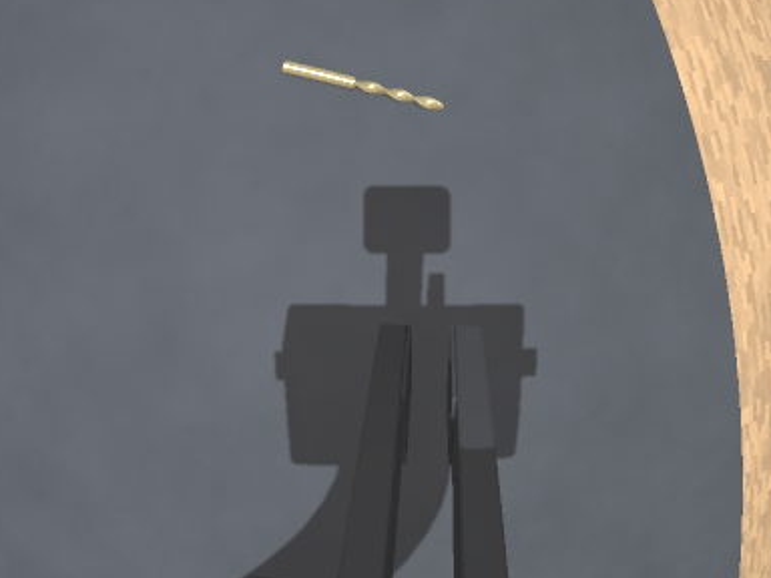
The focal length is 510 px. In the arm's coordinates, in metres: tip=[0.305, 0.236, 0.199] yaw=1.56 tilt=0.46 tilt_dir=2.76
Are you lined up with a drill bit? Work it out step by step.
Drill bit: at (352, 83)
Going straight down, the gripper lands at: (384, 295)
Offset right in the image ≈ -0.017 m
Offset up in the image ≈ 0.091 m
Image right, in the arm's axes = (cos(yaw), sin(yaw)) = (cos(1.56), sin(1.56)) = (0.011, 1.000)
Image up, in the arm's axes = (-sin(yaw), cos(yaw)) = (-1.000, 0.011)
Move = offset right * image right + offset up * image up = -0.017 * (0.011, 1.000) + 0.091 * (-1.000, 0.011) = (-0.091, -0.016) m
Goal = tip + move = (0.305, 0.236) + (-0.091, -0.016) = (0.214, 0.220) m
Length of the move = sqrt((-0.091)^2 + (-0.016)^2) = 0.092 m
Lined up (within 0.02 m)? 0.092 >= 0.02, so no
